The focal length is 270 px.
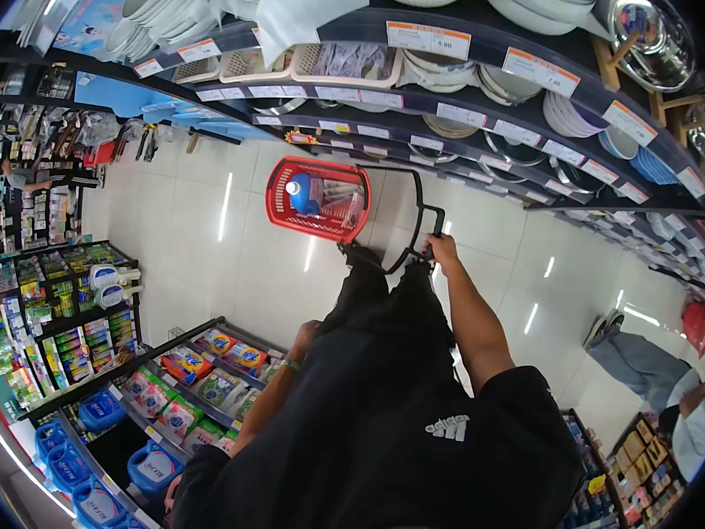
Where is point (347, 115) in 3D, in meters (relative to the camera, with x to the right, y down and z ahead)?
(-0.012, -0.430, 0.701)

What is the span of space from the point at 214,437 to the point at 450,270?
118.0cm

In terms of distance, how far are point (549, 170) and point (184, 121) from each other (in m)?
1.493

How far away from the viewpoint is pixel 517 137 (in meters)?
0.407

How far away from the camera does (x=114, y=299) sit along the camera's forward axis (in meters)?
1.755

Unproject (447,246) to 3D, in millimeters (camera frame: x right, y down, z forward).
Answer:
(224, -42, 612)

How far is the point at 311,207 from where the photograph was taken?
131.7 cm

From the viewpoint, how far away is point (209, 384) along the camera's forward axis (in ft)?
4.023

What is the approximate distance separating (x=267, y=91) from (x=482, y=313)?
0.637m

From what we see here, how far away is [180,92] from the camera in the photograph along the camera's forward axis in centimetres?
53.5

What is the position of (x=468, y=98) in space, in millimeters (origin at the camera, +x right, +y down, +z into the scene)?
(209, -290, 382)

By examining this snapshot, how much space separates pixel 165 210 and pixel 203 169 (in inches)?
25.10

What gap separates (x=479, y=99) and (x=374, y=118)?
1.155ft

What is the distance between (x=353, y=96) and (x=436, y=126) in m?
0.245

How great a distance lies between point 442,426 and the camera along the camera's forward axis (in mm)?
214

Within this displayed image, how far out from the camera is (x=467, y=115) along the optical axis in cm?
41.0

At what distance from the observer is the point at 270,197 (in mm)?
1172

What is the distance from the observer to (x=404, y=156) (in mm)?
996
